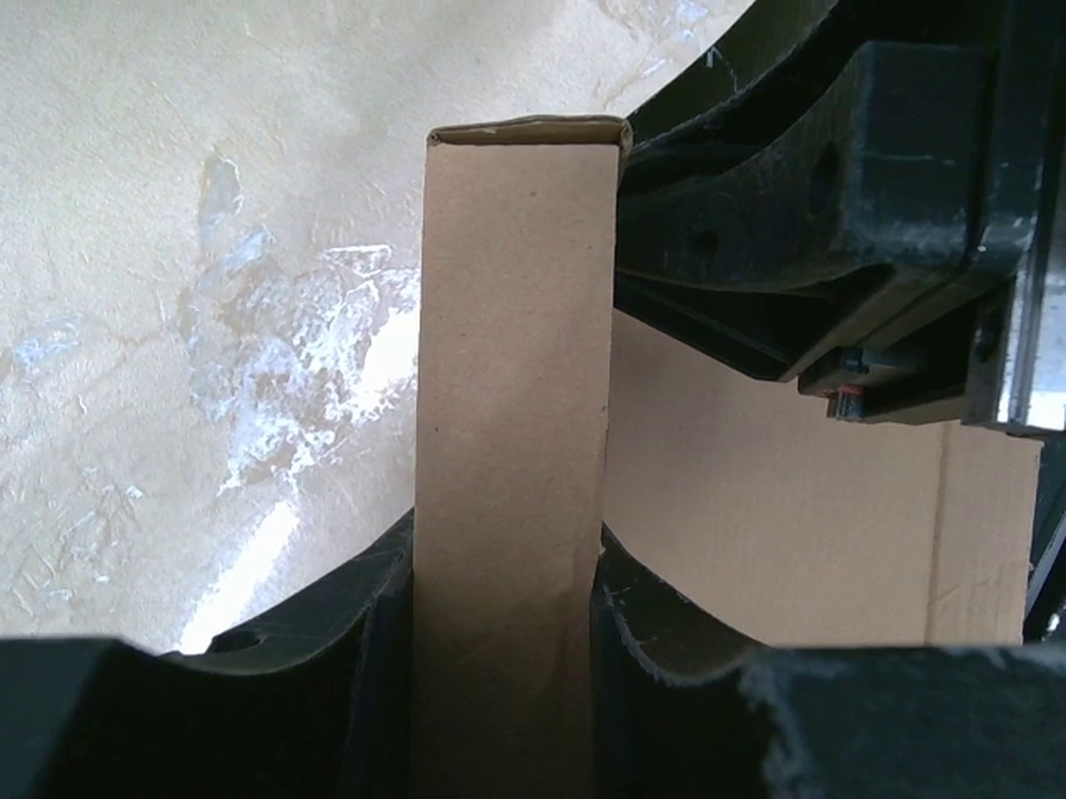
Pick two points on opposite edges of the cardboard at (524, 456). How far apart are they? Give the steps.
Real size ≈ 2.8 cm
Edges: (417, 451), (601, 461)
Apparent size = sqrt((601 - 417)^2 + (461 - 451)^2) = 184 px
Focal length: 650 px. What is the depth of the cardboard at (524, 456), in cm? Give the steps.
Distance from the camera = focal length * real size / apparent size = 650 * 2.8 / 184 = 9.9 cm
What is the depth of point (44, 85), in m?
0.22
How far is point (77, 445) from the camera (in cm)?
21.7
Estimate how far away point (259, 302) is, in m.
0.23
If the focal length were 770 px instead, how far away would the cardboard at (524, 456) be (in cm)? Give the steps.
Distance from the camera = focal length * real size / apparent size = 770 * 2.8 / 184 = 11.7 cm
